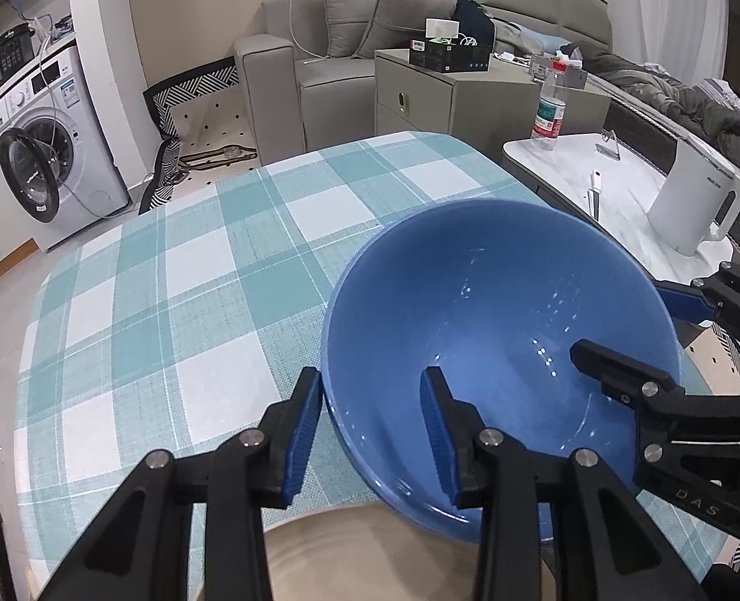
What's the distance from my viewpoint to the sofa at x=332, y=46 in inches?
48.5 inches
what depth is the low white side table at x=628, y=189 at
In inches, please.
22.3 inches
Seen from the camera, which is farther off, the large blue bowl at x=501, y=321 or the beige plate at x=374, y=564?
the large blue bowl
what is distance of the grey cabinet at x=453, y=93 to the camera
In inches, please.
23.3 inches
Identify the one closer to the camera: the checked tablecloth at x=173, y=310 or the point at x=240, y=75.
the checked tablecloth at x=173, y=310
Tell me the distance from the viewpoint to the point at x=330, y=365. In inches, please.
4.8 inches
